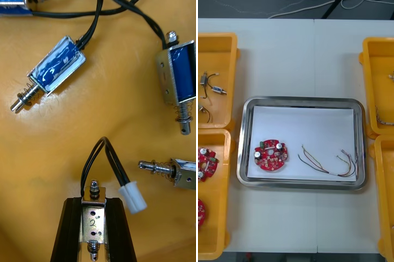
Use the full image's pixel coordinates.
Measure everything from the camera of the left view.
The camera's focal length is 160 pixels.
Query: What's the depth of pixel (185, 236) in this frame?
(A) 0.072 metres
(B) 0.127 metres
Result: B
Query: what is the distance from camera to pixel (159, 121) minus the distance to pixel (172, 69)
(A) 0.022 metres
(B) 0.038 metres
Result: A
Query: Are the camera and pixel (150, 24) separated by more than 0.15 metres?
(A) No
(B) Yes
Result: A
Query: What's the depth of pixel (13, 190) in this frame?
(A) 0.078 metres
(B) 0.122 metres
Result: B
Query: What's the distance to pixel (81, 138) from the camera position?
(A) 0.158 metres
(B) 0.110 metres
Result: B
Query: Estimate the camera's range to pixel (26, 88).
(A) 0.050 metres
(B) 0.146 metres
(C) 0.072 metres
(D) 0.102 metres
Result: D
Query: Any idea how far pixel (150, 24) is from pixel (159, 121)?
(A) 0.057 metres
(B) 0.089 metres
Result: A
